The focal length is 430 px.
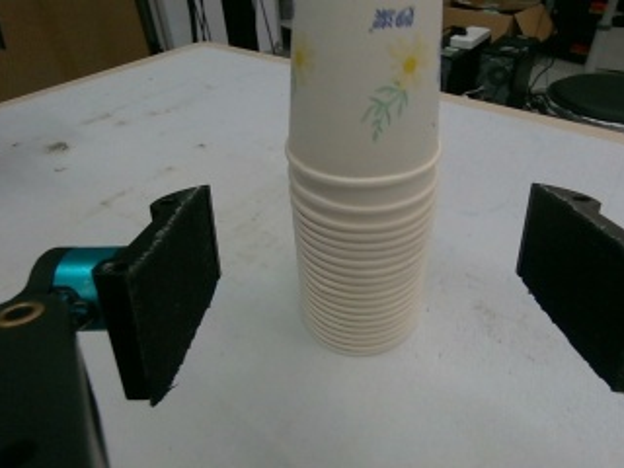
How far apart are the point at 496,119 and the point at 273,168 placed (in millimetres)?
256

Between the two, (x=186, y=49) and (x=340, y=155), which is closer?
(x=340, y=155)

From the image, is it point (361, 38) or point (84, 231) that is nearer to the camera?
point (361, 38)

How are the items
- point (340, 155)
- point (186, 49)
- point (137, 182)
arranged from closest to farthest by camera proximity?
point (340, 155)
point (137, 182)
point (186, 49)

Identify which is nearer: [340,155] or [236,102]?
[340,155]

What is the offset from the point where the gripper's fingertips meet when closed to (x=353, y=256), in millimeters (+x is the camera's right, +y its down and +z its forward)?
(4, 4, 82)

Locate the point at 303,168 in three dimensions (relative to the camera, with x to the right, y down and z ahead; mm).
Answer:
(-3, -28, 181)

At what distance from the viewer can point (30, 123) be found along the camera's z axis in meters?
0.520

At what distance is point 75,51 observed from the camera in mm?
1808

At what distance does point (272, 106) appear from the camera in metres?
0.524

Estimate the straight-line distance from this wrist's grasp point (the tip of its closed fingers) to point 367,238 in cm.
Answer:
7.6

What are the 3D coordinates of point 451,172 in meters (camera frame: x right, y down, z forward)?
(0.128, -0.057, 0.383)

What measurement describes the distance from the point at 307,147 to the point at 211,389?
0.463ft

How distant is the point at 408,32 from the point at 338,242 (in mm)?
91

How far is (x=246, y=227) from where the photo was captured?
33.9cm

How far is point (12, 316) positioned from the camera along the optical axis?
2.65 inches

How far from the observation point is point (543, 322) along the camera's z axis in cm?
24.8

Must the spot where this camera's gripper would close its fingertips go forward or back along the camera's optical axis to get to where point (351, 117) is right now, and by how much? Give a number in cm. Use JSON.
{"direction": "forward", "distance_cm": 4.4}

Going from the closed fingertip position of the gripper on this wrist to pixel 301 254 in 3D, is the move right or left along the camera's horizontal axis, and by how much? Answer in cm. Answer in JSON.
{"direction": "left", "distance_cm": 2.0}

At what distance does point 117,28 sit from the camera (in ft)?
6.252

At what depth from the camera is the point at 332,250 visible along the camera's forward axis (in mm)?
196

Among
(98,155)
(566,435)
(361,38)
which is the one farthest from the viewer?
(98,155)

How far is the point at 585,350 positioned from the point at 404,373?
0.153 meters

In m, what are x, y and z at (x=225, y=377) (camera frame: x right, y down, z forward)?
(-0.047, 0.079, 0.235)

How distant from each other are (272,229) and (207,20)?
1.441 m

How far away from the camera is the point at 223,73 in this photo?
2.063 ft

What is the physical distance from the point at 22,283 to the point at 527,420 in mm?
329
